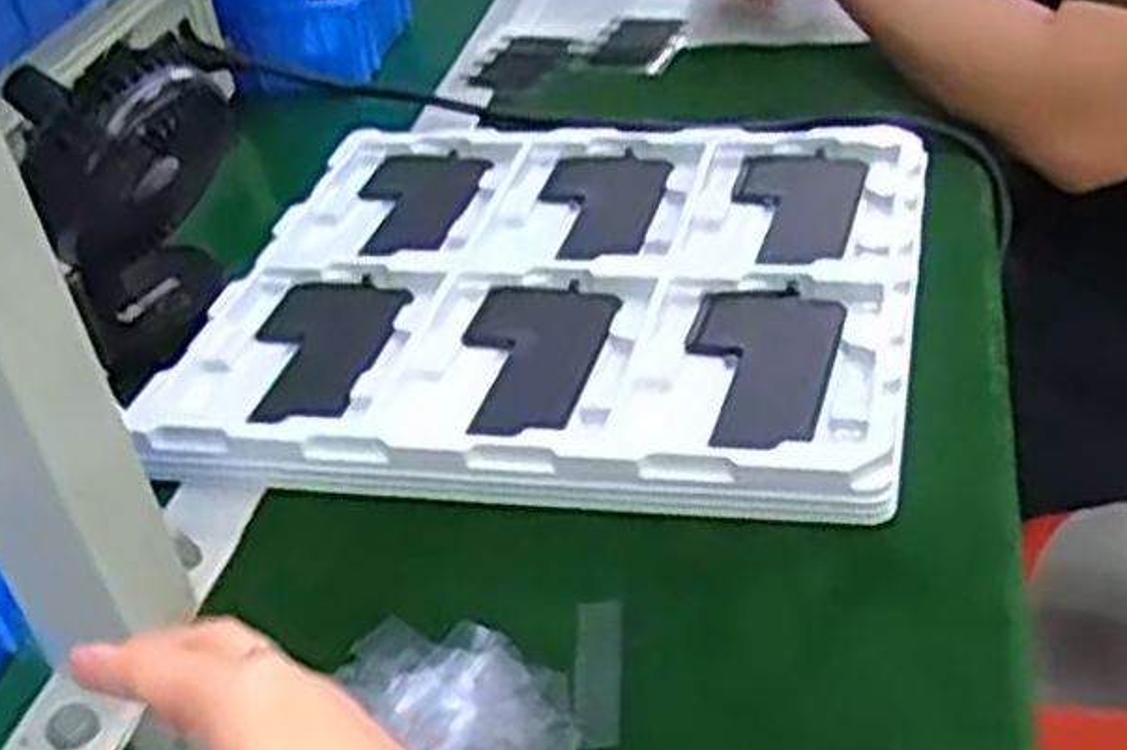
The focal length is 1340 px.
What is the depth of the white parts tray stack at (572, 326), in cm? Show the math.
Edge pixels: (122, 411), (902, 457)
Real span ≈ 35.7 cm
Apparent span = sqrt((902 - 122)^2 + (457 - 411)^2) = 781 px
Depth = focal length * real span / apparent span = 1340 * 35.7 / 781 = 61.3 cm
